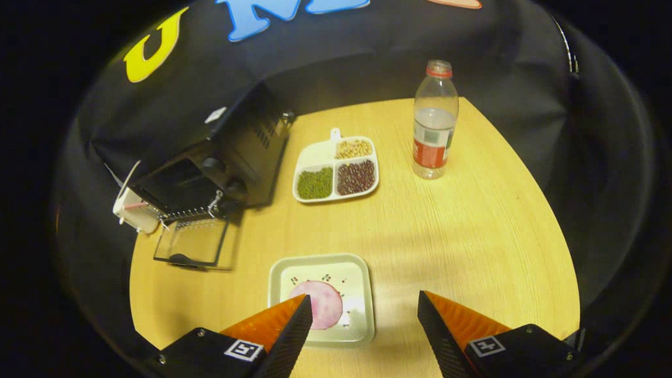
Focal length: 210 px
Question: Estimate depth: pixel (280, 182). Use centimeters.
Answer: Roughly 41.8 cm.

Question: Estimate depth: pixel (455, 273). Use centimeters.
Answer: Roughly 21.9 cm.

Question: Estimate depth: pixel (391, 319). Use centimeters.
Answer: Roughly 20.4 cm.

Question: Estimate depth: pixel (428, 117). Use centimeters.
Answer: Roughly 23.3 cm.

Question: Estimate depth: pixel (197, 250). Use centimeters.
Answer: Roughly 36.7 cm.

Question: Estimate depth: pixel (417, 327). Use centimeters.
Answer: Roughly 18.7 cm.

